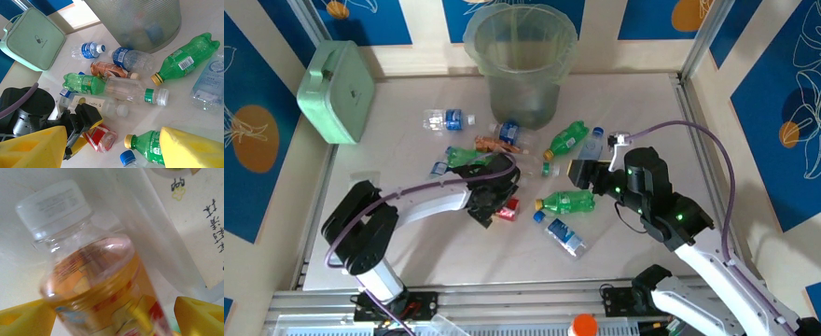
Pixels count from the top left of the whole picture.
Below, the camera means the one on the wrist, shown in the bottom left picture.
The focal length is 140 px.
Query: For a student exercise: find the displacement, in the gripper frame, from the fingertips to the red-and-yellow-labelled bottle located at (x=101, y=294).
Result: left 0.006 m, up 0.032 m and back 0.026 m
